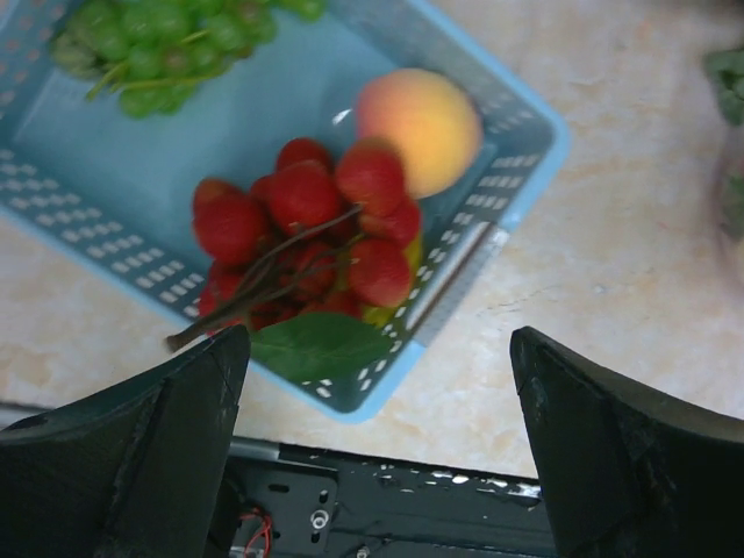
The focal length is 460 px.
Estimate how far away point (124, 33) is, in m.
0.256
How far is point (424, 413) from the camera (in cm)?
35.4
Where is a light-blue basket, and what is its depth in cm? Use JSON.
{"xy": [99, 183], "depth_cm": 29.9}
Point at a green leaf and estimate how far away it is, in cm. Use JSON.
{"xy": [316, 345], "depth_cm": 21.1}
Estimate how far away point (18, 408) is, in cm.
32.5
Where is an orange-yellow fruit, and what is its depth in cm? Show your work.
Pixel: (412, 107)
Endpoints: (379, 78), (462, 172)
Apparent size = sqrt((462 - 379)^2 + (172 - 78)^2) = 125 px
True size: about 7.1 cm
Depth = focal length * true size / apparent size = 460 * 7.1 / 125 = 26.1 cm
